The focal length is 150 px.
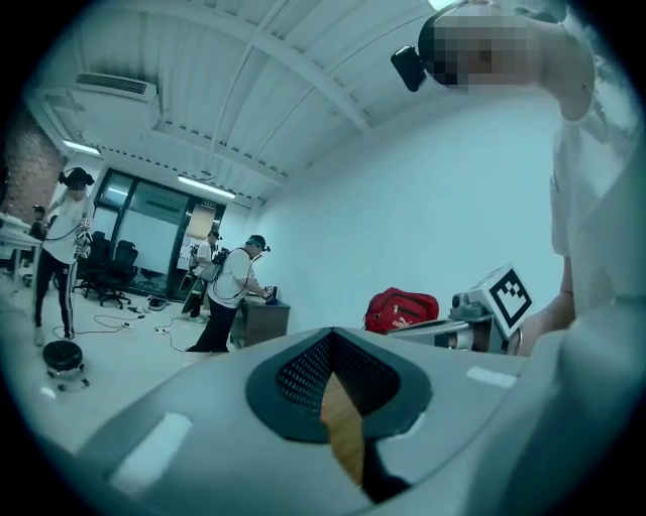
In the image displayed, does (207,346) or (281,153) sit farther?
(281,153)

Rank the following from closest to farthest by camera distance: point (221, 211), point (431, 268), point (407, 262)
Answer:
point (431, 268), point (407, 262), point (221, 211)

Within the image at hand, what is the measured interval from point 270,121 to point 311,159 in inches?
33.23

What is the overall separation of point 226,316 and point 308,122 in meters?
2.401

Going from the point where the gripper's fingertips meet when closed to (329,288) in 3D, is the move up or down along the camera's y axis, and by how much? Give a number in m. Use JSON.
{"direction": "down", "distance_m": 0.227}

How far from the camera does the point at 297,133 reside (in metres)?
1.694

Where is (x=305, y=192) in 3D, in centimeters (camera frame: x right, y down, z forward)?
(-27.2, -87.9, 200.1)

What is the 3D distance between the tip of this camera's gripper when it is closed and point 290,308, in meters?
1.667

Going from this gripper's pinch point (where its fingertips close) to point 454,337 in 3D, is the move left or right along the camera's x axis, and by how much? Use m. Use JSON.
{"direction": "right", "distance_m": 0.133}

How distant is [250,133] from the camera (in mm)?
1676

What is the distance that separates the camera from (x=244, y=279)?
1344mm

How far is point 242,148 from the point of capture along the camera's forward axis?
195.4 cm

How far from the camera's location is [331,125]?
152.9cm

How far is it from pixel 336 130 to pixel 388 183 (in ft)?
3.897

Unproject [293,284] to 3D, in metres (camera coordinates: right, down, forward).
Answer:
(-0.363, 0.325, 1.699)

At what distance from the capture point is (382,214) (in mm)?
1088

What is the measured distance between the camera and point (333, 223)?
1448 mm

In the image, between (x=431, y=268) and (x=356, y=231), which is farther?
(x=356, y=231)

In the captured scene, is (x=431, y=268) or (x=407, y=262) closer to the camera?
(x=431, y=268)

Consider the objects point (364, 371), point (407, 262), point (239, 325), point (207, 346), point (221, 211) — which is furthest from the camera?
point (221, 211)

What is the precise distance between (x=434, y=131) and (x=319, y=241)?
1.434 m

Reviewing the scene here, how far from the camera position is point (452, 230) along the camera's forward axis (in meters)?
0.718

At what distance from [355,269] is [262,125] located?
216.4 centimetres

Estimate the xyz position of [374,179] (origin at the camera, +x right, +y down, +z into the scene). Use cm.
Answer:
(43.0, -66.2, 119.7)

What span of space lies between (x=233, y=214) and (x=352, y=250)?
11.377ft

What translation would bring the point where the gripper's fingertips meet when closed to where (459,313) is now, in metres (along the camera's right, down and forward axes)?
(0.172, 0.024, 0.047)

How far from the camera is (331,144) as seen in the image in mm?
1831
